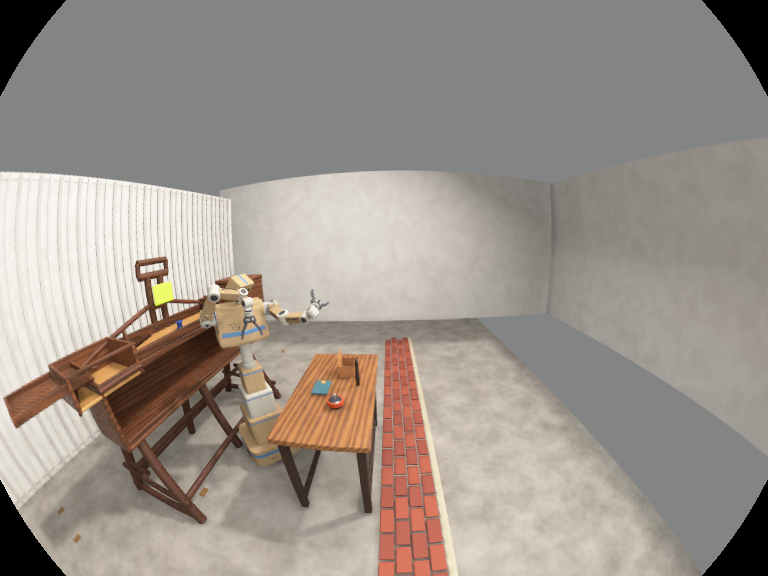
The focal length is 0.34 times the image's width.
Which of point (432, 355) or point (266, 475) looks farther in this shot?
point (432, 355)

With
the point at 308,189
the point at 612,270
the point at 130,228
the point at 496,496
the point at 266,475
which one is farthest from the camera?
the point at 308,189

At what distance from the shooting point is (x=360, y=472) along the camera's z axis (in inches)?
50.16

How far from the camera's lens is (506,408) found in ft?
8.283

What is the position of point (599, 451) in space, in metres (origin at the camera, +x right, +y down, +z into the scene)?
(2.069, 1.570, 1.503)

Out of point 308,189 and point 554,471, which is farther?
point 308,189

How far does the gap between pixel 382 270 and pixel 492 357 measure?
3.013 meters

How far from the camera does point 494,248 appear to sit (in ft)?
18.327

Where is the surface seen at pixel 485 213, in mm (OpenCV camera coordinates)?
(2321, -1704, 5438)

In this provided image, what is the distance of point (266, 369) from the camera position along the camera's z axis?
140.73 inches

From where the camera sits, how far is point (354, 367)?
1958 mm

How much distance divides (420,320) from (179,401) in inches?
200.06

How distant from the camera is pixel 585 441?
169.8 cm

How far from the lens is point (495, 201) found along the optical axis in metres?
5.376

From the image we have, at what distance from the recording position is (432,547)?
41.21 inches

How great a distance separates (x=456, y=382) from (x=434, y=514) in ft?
6.602

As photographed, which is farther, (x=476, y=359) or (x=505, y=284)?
(x=505, y=284)

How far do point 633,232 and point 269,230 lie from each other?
24.454 ft

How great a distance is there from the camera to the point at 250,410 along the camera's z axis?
176.6 cm

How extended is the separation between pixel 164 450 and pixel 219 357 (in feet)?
4.149

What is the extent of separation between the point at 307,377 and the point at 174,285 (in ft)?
10.218

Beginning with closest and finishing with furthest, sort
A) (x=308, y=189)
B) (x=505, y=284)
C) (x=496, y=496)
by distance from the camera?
(x=496, y=496)
(x=308, y=189)
(x=505, y=284)

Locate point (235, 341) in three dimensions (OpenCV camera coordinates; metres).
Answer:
(-1.103, 0.397, 1.676)
